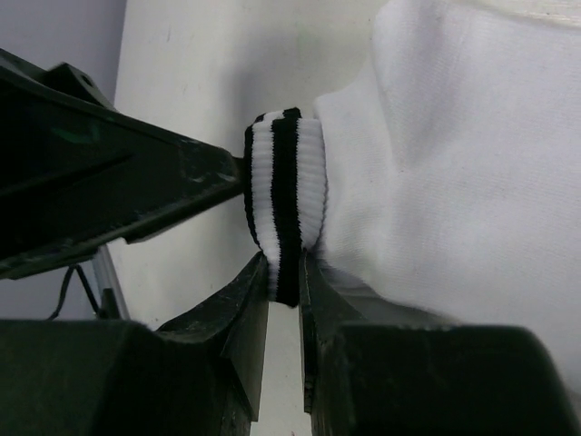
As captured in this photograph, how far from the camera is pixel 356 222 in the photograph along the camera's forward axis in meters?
0.13

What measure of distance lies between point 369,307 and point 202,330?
0.251ft

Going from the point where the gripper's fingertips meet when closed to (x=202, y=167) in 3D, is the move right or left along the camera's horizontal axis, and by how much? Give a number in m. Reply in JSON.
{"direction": "left", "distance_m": 0.027}

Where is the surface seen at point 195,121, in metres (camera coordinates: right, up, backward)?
(-0.078, 0.072, -0.270)

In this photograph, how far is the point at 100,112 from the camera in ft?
0.39

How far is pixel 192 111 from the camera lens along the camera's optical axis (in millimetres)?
276

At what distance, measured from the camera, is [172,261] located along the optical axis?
30.6 cm

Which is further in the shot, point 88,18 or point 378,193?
point 88,18

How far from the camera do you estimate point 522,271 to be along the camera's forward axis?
9.2 centimetres

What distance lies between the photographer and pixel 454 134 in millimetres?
104

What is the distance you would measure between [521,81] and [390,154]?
40 millimetres

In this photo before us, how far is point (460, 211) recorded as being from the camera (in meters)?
0.10

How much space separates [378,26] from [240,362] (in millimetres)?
108

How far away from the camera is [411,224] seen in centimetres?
11.2

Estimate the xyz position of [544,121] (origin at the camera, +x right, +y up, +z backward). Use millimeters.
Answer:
(62, 24, -89)

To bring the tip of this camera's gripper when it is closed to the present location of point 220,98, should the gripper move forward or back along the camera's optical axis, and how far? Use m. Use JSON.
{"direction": "forward", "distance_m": 0.088}

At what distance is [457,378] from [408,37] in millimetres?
107

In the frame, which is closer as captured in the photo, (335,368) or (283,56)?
(335,368)

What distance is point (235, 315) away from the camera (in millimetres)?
81

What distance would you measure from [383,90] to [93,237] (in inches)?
4.16

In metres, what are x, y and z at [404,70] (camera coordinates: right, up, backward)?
(0.033, 0.045, -0.109)

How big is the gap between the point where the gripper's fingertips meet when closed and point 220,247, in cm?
9.6

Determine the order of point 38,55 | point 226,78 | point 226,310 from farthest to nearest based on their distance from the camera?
1. point 38,55
2. point 226,78
3. point 226,310

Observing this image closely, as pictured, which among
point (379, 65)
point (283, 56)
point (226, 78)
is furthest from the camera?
point (226, 78)

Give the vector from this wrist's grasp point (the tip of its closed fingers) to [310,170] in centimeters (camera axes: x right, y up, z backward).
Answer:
(1.0, 3.6, 1.4)

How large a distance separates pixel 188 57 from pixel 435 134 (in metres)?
0.24

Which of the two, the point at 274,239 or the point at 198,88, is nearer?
the point at 274,239
